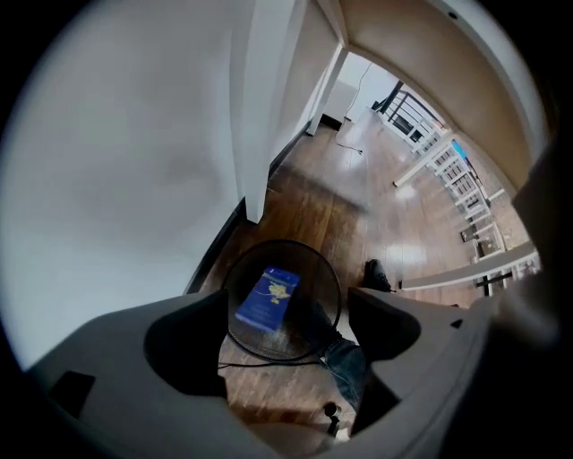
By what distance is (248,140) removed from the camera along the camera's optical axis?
9.37 inches

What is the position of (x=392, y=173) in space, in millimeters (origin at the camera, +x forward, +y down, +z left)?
(1088, -541, -1045)

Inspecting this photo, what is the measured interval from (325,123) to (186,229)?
60.76 inches

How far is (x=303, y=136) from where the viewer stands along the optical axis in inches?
36.02

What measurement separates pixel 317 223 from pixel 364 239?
0.288m

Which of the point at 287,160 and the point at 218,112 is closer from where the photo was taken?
the point at 218,112

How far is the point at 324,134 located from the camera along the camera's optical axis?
40.03 inches

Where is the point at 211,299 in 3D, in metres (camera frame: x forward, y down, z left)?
(0.075, 0.047, 0.049)

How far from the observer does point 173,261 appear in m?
0.246

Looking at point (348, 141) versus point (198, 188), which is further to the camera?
point (348, 141)

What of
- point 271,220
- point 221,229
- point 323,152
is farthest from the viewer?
point 323,152

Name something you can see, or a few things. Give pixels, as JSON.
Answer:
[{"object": "round black mesh bin", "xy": [333, 278]}, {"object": "blue packet", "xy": [268, 298]}]

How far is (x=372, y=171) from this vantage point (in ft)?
3.174

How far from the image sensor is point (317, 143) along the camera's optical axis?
91.9 centimetres

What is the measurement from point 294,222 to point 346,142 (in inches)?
40.15

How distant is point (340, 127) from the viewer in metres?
1.185

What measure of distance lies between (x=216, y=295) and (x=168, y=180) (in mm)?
190

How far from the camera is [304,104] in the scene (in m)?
0.587
